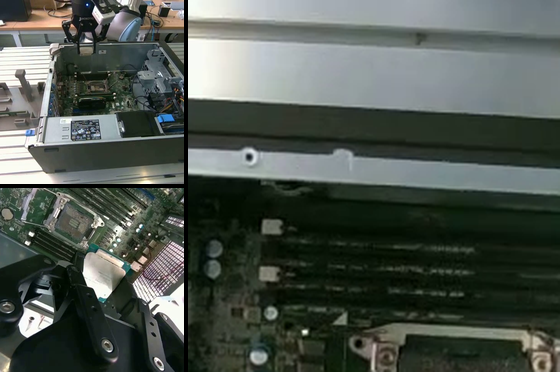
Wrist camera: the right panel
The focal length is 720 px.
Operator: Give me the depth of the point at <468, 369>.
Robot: 320 mm
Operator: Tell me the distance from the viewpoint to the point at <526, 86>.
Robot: 363 mm
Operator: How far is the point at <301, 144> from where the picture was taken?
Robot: 180 mm
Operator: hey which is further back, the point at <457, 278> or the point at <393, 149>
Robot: the point at <457, 278>
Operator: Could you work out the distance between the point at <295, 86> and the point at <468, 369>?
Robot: 158 mm
